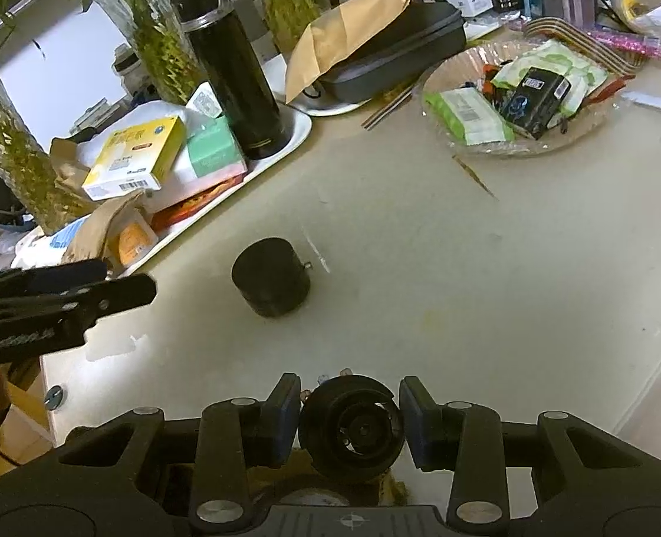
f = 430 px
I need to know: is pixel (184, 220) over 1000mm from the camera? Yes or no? No
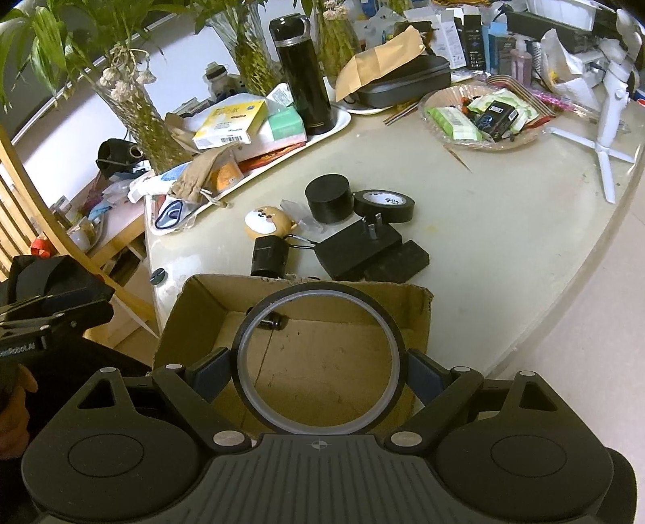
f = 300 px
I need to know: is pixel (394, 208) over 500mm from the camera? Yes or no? No
